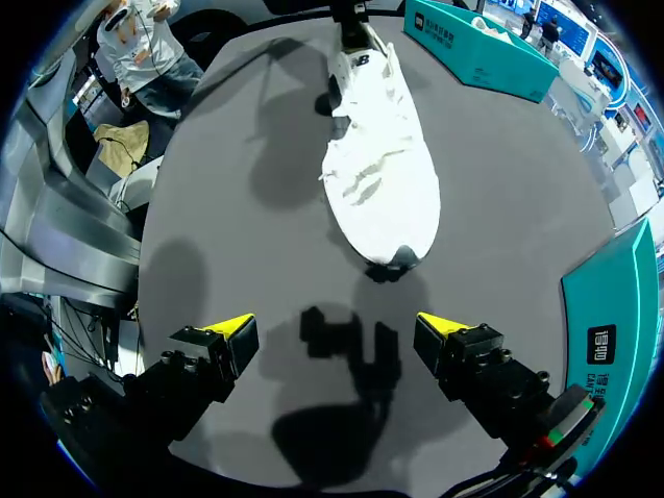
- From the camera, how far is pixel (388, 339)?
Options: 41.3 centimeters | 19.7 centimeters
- 19.7 centimeters
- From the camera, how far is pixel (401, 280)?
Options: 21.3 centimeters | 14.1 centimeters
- 21.3 centimeters
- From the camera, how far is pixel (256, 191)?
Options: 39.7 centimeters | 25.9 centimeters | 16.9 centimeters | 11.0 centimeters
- 25.9 centimeters
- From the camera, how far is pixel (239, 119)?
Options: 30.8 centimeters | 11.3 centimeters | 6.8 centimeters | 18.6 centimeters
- 30.8 centimeters
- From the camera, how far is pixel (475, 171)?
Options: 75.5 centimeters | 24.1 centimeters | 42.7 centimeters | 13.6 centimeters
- 24.1 centimeters
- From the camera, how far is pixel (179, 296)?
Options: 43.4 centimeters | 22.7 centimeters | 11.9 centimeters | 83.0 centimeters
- 22.7 centimeters
